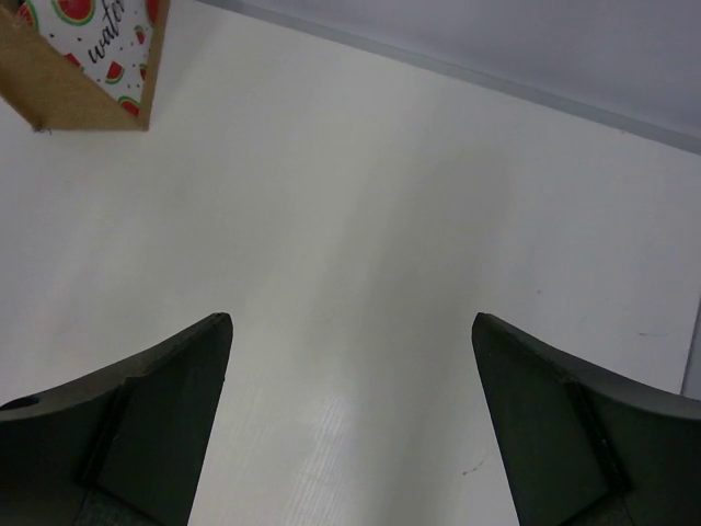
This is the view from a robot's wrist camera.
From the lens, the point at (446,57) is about 0.514 metres away.
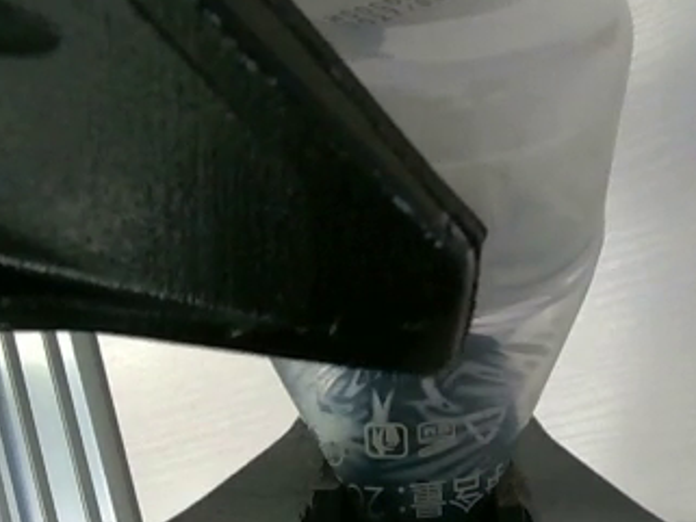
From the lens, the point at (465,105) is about 0.073 metres away.
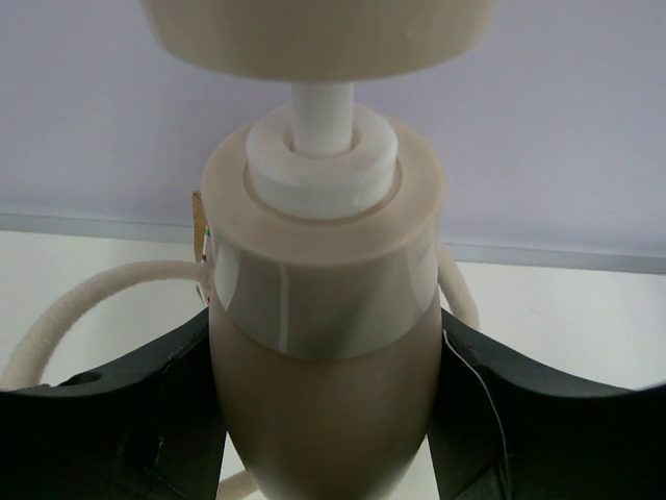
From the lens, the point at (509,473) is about 0.070 metres away.
